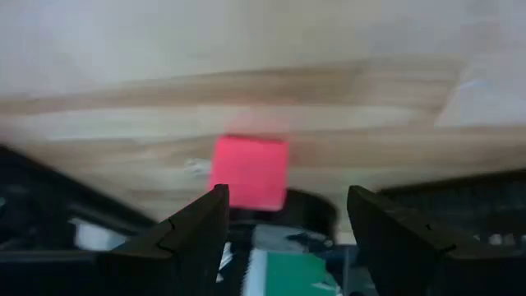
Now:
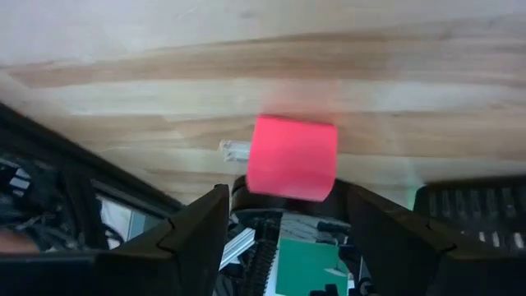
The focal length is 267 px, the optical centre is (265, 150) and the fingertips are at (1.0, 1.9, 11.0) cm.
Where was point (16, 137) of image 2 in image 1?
out of view
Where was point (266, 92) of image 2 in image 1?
[228, 116]
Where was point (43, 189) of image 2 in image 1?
[18, 213]
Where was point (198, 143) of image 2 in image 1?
[166, 162]
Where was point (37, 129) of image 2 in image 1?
[11, 155]
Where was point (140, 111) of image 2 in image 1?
[112, 135]
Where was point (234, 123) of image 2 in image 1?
[199, 143]
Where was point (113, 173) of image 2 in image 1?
[89, 194]
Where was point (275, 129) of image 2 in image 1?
[235, 147]
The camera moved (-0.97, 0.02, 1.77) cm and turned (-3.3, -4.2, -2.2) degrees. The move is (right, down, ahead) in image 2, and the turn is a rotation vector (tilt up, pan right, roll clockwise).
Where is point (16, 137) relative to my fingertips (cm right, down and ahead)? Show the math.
Same point in image 1: out of view, so can't triangulate
Depth ≈ 18.3 cm
Right of the camera ≈ -17.3 cm
Down from the camera ≈ -0.9 cm
Offset = (right, down, depth) - fingertips = (-17.3, -0.9, 18.3) - (1.0, 1.9, 11.0) = (-18.3, -2.8, 7.3) cm
Is that point where the fingertips would close? no
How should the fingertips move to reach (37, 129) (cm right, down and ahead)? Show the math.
Same point in image 1: (11, 155)
Lens distortion: small
Without the rotation = (11, 155) rotated by (3.3, 4.2, 2.2) degrees = (46, 131)
Shift in x = 46 - 37 = 9 px, too small to triangulate
Depth ≈ 18.7 cm
Right of the camera ≈ -16.2 cm
Down from the camera ≈ -1.5 cm
Offset = (right, down, depth) - fingertips = (-16.2, -1.5, 18.7) - (1.0, 1.9, 11.0) = (-17.2, -3.4, 7.7) cm
Is that point where the fingertips would close? no
